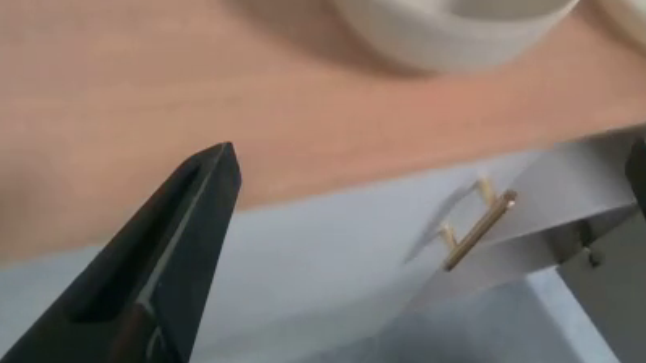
Measured from the camera, the closer of the spot at (614, 305) and the spot at (280, 17) is the spot at (280, 17).
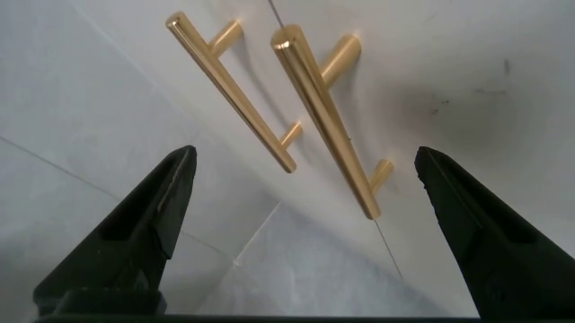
Measured from the camera, the closer of the spot at (28, 161) and the spot at (202, 217) is the spot at (28, 161).
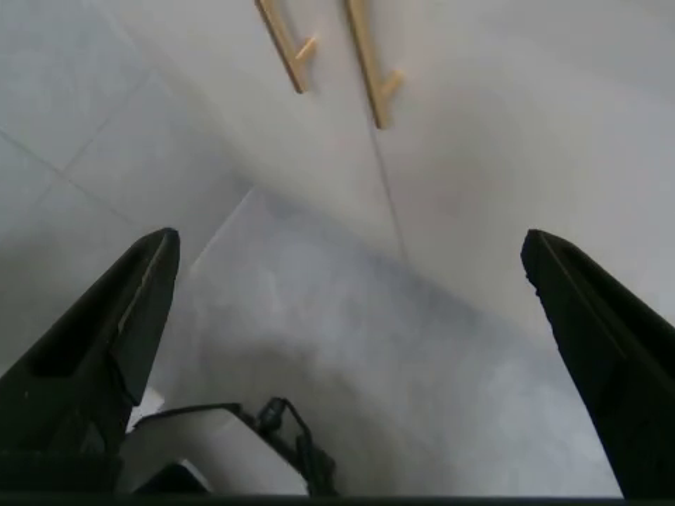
Measured from the camera, the closer of the spot at (591, 70) and the spot at (502, 120) is the spot at (591, 70).
